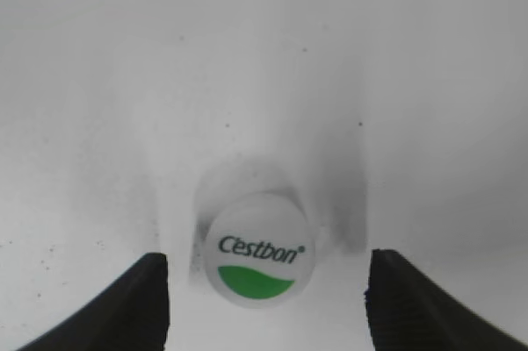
Distance of the cap @ (257, 250) from the lens?
Answer:
about 0.109 m
What lateral offset separates the cap @ (257, 250) from the gripper's fingertips?
Answer:
0.003 m to the left
In the gripper's frame of reference, is the cap @ (257, 250) up or down from the jaws' axis, and how much?
Answer:
0.015 m up
